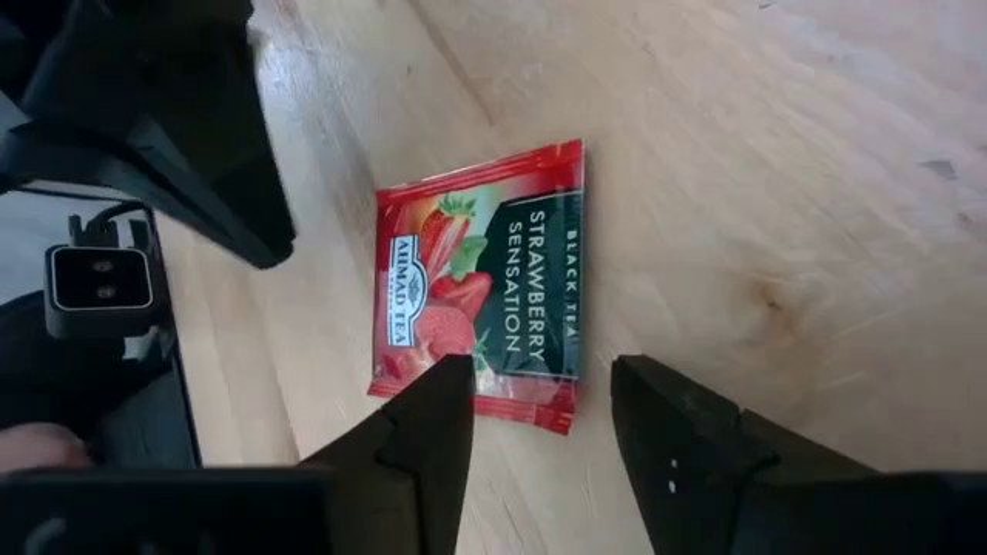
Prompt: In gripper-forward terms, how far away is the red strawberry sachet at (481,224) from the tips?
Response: Roughly 33 mm.

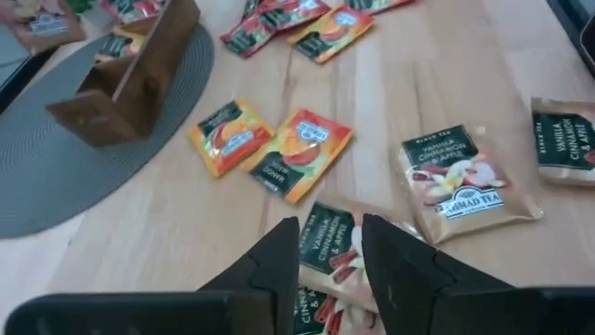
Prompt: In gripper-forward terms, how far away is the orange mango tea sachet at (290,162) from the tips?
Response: Roughly 128 mm.

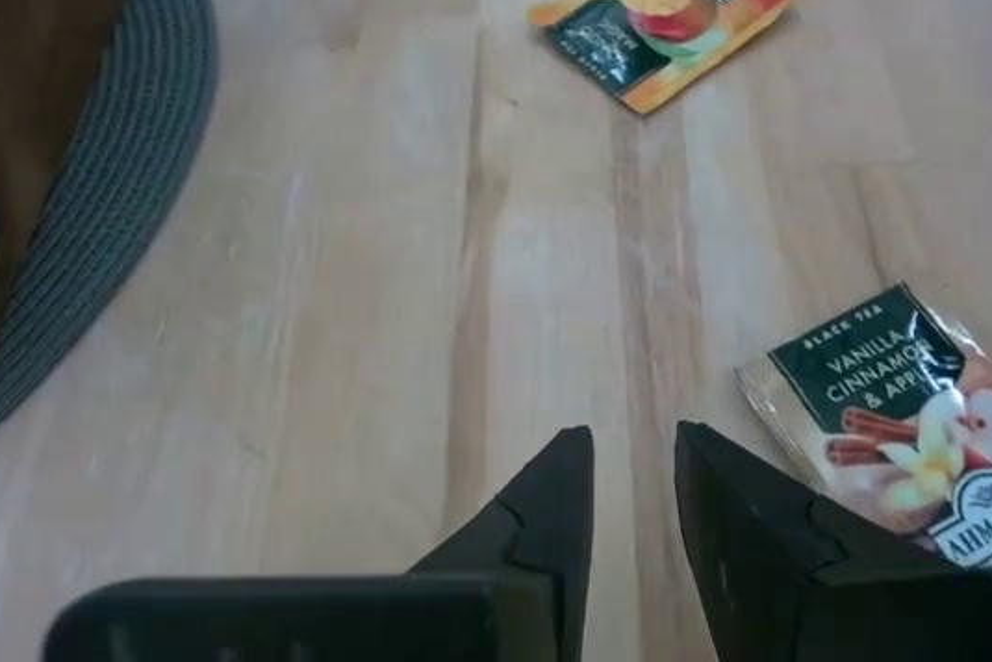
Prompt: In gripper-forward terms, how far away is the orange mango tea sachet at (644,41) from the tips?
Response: Roughly 134 mm.

